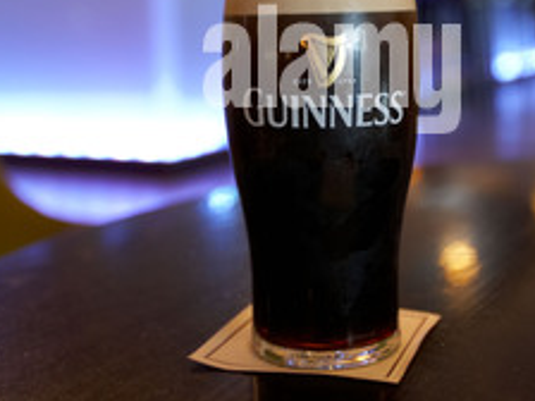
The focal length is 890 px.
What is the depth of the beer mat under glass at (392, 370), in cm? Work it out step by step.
Opposite edges: (189, 359), (439, 316)
Actual size ≈ 15.5 cm
Size in pixels = √((439 − 189)² + (359 − 316)²) = 254 px
Distance = focal length × actual size ÷ size in pixels = 890 × 15.5 ÷ 254 = 54.3 cm
